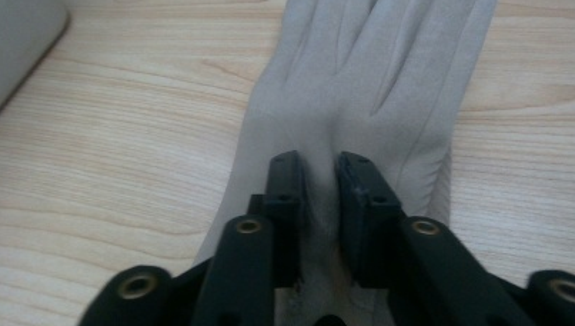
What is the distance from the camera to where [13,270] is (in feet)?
0.42

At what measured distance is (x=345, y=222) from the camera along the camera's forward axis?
90mm

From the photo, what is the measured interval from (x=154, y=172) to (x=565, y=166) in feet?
0.58

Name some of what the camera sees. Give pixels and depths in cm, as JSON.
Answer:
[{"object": "beige glove", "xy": [371, 80], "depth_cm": 13.9}]

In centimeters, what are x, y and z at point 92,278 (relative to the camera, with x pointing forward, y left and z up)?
(12.4, 8.0, -4.7)

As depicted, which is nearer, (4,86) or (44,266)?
(44,266)

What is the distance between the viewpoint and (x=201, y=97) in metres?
0.17

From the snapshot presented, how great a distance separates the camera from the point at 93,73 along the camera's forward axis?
18.3 cm

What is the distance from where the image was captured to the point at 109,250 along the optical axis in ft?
0.42

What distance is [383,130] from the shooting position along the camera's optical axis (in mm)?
123

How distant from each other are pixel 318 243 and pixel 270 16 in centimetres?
15.2

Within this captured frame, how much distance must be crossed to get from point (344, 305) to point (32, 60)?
0.22m

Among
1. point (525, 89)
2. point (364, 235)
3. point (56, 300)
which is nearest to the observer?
point (364, 235)

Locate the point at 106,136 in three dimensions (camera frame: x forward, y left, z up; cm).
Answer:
(15.9, 9.4, 1.4)

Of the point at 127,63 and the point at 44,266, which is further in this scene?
the point at 127,63

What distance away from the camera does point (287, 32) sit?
0.561 feet

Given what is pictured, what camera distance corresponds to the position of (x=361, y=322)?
86 mm

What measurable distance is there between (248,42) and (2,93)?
141 millimetres
